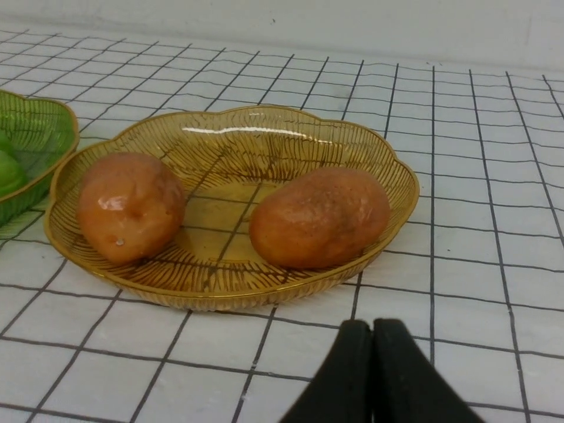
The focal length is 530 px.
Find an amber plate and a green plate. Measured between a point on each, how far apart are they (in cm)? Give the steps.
Amber plate: pixel (235, 151), depth ≈ 46.7 cm
Green plate: pixel (36, 121), depth ≈ 47.0 cm
Gap across the image ≈ 17.7 cm
Depth gap = 47.0 - 46.7 = 0.3 cm
Distance = √(gap across the image² + depth gap²) = √(17.7² + 0.3²) = 17.7 cm
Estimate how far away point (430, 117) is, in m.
0.588
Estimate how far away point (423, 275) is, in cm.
36.6
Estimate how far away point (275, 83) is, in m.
0.650
